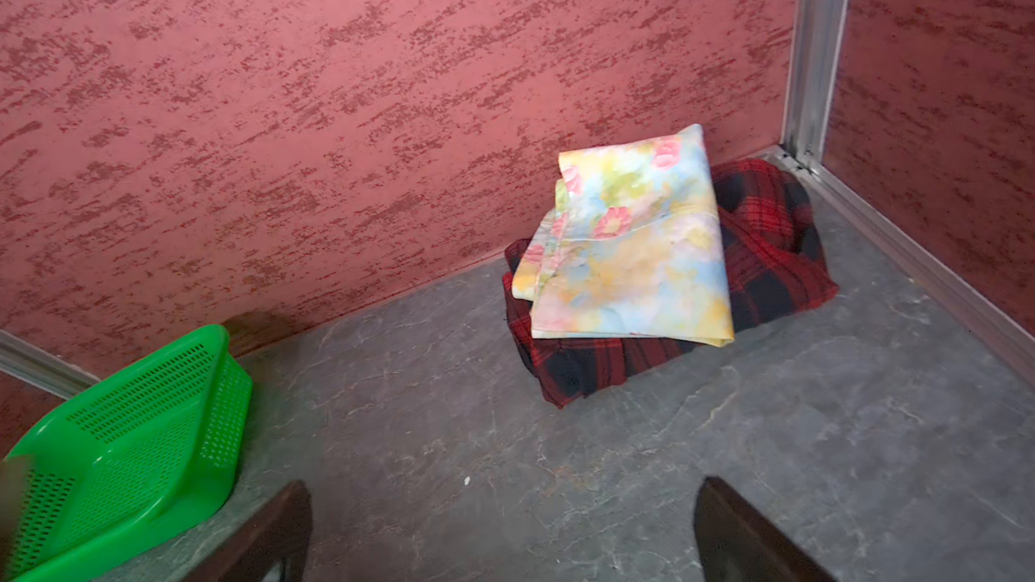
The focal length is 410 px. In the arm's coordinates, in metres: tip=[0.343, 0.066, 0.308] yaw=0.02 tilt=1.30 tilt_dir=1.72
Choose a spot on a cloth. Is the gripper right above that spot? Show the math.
Cloth: pixel (635, 269)
Spot straight below the gripper: below the image
Error right in the image ~ 0.056 m
Error up in the image ~ 0.236 m
Image right, in the arm's axes = (cos(yaw), sin(yaw)) = (cos(0.02), sin(0.02)) = (1.000, 0.020)
Image up, in the arm's axes = (-sin(yaw), cos(yaw)) = (-0.020, 1.000)
Move = error right * image right + error up * image up = 0.056 * (1.000, 0.020) + 0.236 * (-0.020, 1.000) = (0.051, 0.237) m
Goal = tip + move = (0.343, 0.066) + (0.051, 0.237) = (0.394, 0.303) m
Distance to move = sqrt(0.051**2 + 0.237**2) = 0.242 m
Lined up (within 0.02 m)? 0.242 >= 0.02, so no
